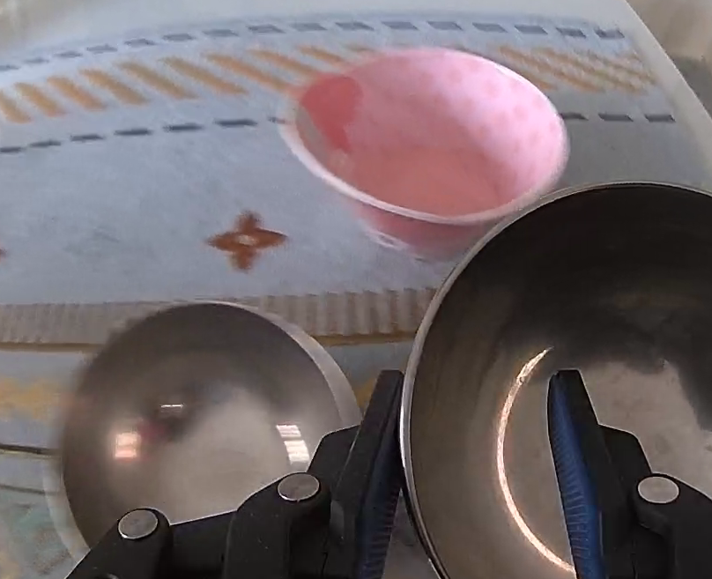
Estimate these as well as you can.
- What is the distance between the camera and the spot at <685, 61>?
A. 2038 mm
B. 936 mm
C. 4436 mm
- B
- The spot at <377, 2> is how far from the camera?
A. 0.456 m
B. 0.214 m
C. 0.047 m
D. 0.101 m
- A
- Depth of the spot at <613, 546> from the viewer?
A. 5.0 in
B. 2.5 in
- B
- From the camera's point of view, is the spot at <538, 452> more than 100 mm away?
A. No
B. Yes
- B
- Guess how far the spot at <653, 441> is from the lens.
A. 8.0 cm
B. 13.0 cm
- B
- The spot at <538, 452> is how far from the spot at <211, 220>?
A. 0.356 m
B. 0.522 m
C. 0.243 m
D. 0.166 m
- C
